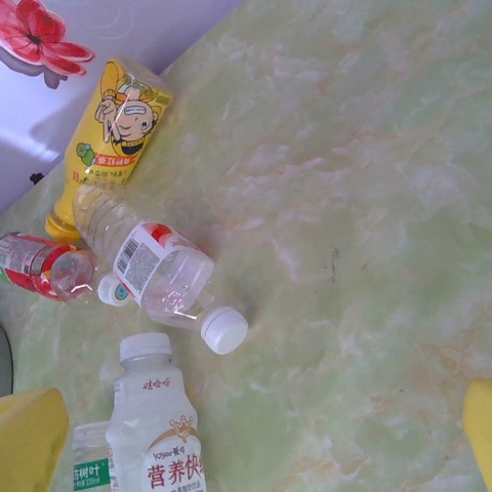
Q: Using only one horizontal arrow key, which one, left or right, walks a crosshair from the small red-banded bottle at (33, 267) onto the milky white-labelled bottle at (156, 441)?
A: right
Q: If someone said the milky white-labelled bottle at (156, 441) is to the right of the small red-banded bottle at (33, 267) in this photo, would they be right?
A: yes
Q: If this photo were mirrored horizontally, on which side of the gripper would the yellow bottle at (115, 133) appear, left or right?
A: right
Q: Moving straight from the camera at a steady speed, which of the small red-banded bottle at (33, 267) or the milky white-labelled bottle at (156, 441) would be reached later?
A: the small red-banded bottle
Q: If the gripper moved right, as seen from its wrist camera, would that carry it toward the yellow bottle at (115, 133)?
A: no
